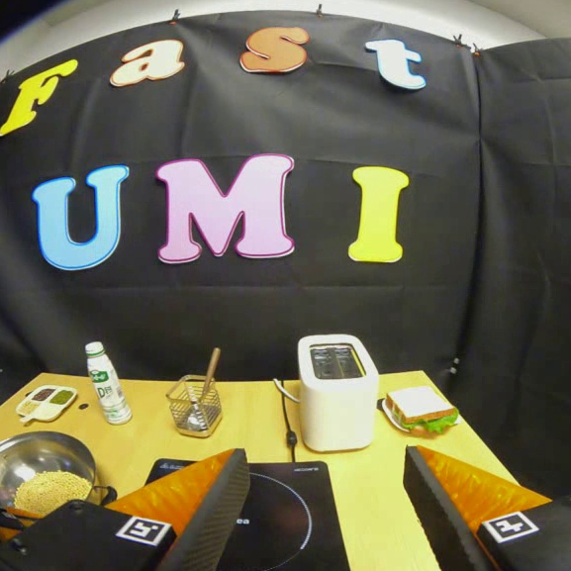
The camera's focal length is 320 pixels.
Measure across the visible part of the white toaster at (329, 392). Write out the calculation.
True size ≈ 12.3 cm
Endpoints: (299, 393), (378, 392)
Apparent size = √((378 - 299)² + (393 - 392)²) = 79 px
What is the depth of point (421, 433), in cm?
53.8
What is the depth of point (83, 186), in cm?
65.5
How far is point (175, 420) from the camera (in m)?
0.547
